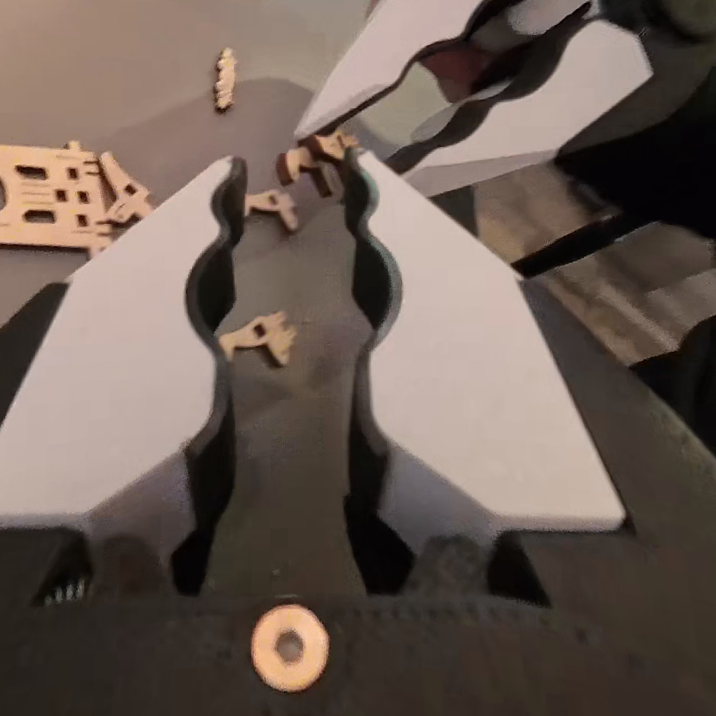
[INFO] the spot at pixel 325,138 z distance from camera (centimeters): 15.2
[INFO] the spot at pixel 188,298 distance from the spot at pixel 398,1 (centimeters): 10.7
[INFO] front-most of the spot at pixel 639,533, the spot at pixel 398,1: spot at pixel 639,533
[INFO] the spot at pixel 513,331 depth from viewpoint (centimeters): 8.9
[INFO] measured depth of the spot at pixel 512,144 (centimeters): 16.5
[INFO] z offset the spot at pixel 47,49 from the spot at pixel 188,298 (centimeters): 7.5
